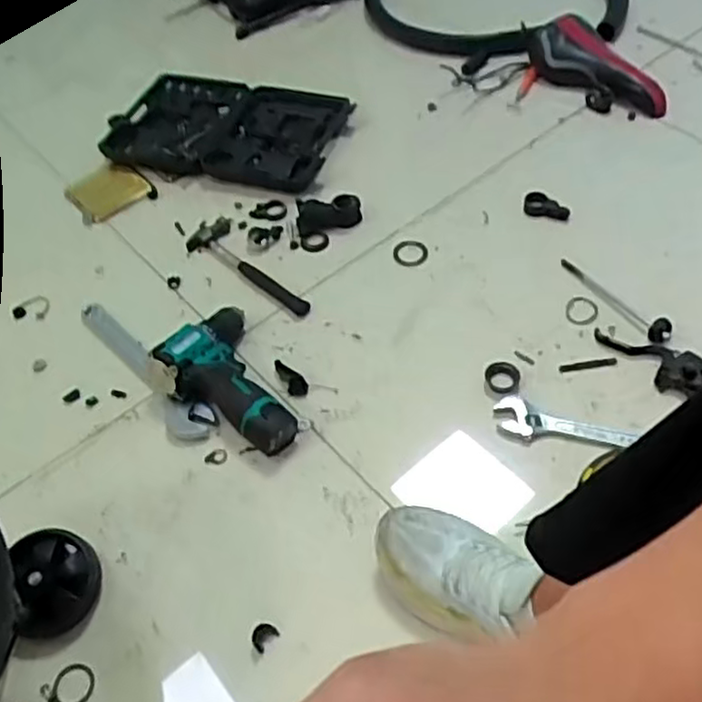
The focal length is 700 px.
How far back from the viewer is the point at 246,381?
2.713ft

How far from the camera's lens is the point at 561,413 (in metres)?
0.819

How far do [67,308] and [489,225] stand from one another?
622mm

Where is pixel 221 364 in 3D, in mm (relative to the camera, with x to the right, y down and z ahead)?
(-156, 16, 843)

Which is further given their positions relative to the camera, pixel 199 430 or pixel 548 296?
pixel 548 296

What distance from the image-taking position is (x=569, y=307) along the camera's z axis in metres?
0.933

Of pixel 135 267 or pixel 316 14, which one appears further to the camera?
pixel 316 14

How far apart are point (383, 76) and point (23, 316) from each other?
786 millimetres

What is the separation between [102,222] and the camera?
1072 millimetres

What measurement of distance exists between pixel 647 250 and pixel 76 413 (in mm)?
831

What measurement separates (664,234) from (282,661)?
2.626 ft

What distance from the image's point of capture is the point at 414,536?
0.676 m

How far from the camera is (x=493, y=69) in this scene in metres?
1.244

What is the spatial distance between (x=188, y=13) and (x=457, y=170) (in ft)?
2.095

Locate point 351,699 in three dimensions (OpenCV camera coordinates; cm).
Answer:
(0.0, 8.7, 17.4)

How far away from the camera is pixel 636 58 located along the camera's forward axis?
133.5 centimetres

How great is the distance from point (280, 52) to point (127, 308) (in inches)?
27.05

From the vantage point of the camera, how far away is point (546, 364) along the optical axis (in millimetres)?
874

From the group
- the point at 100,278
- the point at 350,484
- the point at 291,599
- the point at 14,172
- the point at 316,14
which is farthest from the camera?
the point at 316,14

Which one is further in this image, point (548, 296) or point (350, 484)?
point (548, 296)

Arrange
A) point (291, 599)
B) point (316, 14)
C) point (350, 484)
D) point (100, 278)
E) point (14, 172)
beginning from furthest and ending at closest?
point (316, 14)
point (14, 172)
point (100, 278)
point (350, 484)
point (291, 599)

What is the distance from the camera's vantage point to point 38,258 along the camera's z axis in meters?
1.015

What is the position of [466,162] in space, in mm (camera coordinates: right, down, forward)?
(201, -328, 1214)
